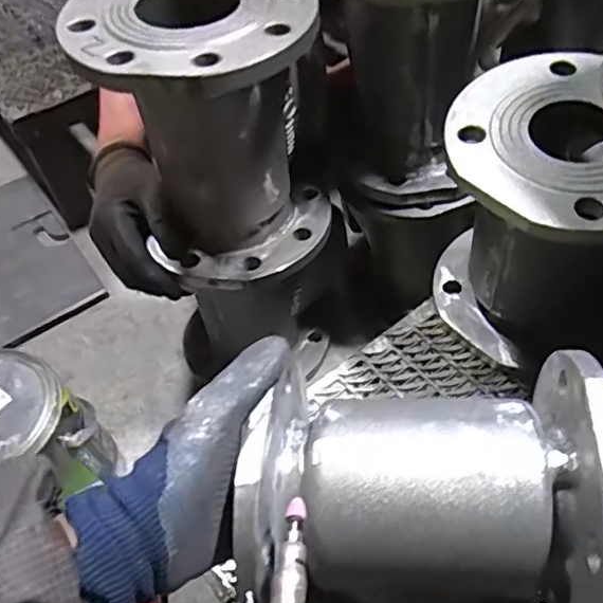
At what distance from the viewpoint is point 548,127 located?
49.9cm

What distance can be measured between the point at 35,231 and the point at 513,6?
0.89 meters

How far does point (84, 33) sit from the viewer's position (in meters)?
0.49

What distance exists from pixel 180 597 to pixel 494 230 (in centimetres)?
49.8

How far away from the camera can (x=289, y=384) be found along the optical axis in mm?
386

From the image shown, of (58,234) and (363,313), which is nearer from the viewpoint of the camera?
(363,313)

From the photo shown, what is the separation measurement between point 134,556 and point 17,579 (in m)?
0.05

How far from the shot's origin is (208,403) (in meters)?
0.32

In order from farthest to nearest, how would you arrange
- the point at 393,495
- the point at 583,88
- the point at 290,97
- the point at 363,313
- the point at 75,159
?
1. the point at 75,159
2. the point at 363,313
3. the point at 290,97
4. the point at 583,88
5. the point at 393,495

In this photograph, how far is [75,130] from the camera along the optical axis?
95.9 cm

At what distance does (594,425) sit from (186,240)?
1.411ft

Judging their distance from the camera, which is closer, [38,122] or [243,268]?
[243,268]

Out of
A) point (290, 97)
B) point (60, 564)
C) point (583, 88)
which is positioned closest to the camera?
point (60, 564)

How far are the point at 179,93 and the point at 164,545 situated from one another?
1.032 ft

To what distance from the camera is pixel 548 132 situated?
501mm

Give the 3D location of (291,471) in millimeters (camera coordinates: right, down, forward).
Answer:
(-6, 100, 350)

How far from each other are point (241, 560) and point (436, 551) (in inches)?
4.08

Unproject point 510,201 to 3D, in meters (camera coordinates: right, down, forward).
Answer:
(0.137, -0.065, 0.397)

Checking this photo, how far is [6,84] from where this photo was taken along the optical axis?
0.97m

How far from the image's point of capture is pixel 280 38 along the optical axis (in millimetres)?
457

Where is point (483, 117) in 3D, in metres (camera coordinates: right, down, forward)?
(0.133, -0.132, 0.446)

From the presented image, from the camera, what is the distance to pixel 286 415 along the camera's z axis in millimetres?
381

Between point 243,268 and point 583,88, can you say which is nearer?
point 583,88
